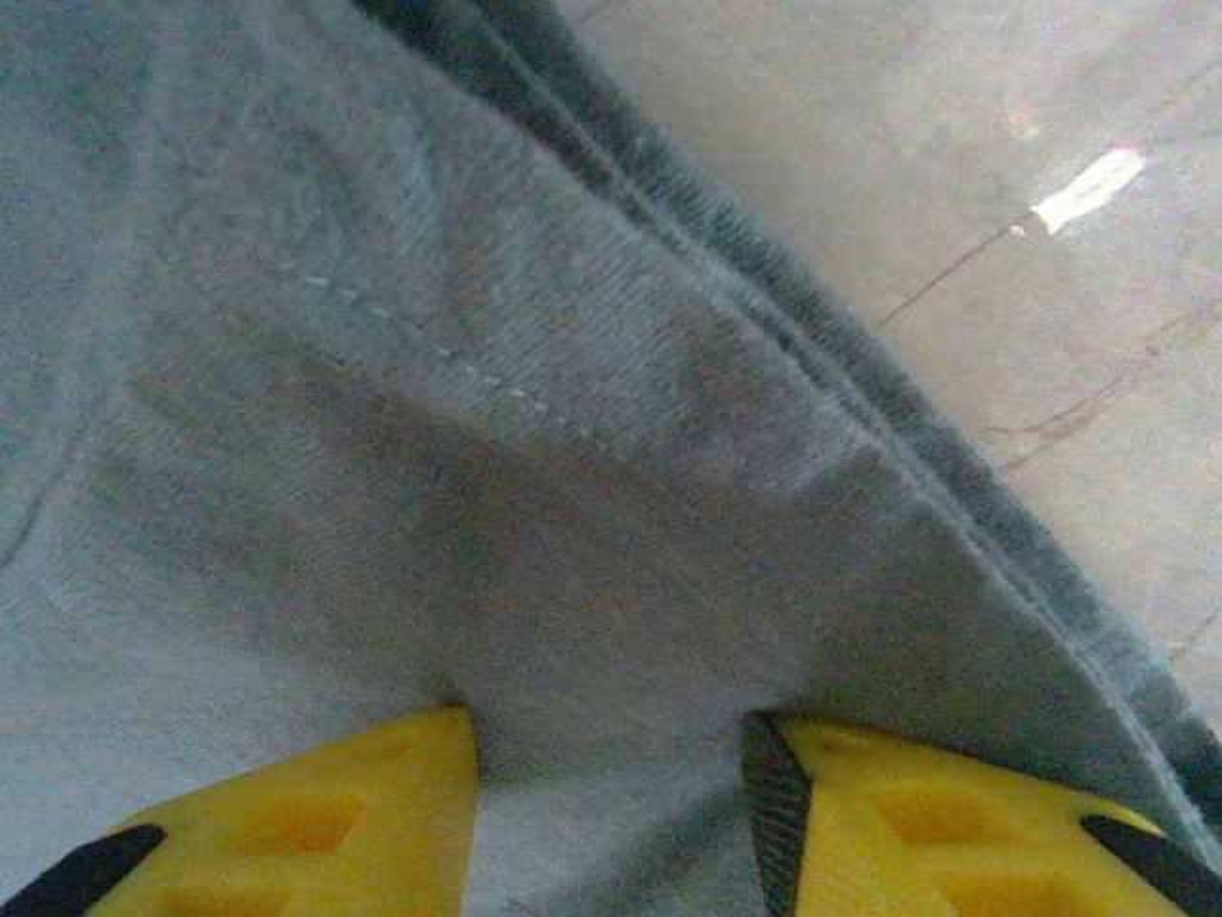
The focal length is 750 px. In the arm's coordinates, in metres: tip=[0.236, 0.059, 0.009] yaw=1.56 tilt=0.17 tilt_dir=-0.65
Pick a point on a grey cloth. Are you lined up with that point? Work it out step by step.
Grey cloth: at (413, 400)
Spot straight below the gripper: (614, 744)
Offset right in the picture ≈ -0.016 m
Offset up in the picture ≈ 0.050 m
Picture right, in the arm's axes = (cos(yaw), sin(yaw)) = (cos(1.56), sin(1.56)) = (0.011, 1.000)
Picture up, in the arm's axes = (-sin(yaw), cos(yaw)) = (-1.000, 0.011)
Move = offset right * picture right + offset up * picture up = -0.016 * (0.011, 1.000) + 0.050 * (-1.000, 0.011) = (-0.050, -0.015) m
Goal = tip + move = (0.236, 0.059) + (-0.050, -0.015) = (0.186, 0.044) m
Length of the move = sqrt((-0.050)^2 + (-0.015)^2) = 0.052 m
Lined up (within 0.02 m)? 0.052 >= 0.02, so no
